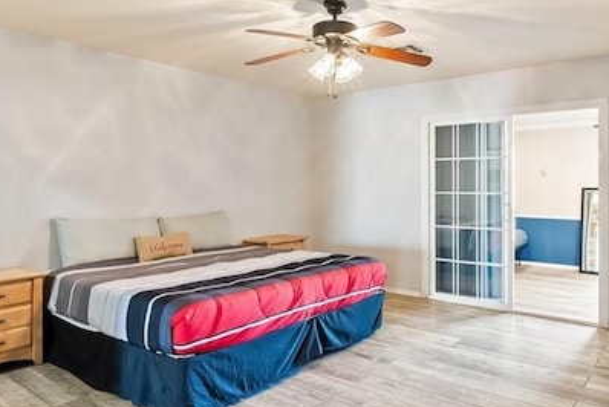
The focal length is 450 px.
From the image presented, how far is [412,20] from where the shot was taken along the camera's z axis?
3088 mm

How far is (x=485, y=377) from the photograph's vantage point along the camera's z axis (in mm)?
2957

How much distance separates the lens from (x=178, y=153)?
16.0ft

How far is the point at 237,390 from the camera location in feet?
9.52

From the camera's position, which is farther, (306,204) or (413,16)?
(306,204)

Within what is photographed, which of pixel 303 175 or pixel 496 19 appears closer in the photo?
pixel 496 19

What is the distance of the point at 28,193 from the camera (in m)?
3.97

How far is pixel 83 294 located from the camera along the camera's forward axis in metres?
3.30

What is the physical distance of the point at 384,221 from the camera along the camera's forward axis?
17.9 feet

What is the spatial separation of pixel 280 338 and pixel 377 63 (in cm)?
276

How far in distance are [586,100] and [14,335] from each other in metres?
5.02

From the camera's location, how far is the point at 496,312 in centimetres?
441

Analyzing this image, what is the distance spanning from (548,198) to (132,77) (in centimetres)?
611

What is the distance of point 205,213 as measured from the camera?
506cm

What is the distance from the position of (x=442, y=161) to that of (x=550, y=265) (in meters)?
3.24

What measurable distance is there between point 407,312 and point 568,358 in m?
1.69

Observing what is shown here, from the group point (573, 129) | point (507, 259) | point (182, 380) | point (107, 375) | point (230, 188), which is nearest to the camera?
point (182, 380)

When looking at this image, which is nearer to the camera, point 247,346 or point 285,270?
point 247,346

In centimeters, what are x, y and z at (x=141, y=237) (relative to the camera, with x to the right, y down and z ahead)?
(-141, 30, 429)

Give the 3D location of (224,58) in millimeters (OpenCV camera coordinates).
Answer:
(-740, -1394, 4425)

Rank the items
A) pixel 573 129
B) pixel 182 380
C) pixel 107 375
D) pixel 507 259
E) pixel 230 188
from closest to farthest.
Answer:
pixel 182 380 → pixel 107 375 → pixel 507 259 → pixel 230 188 → pixel 573 129

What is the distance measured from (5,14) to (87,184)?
1423 mm

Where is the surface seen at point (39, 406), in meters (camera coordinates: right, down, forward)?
(-1.56, 1.22, 3.03)
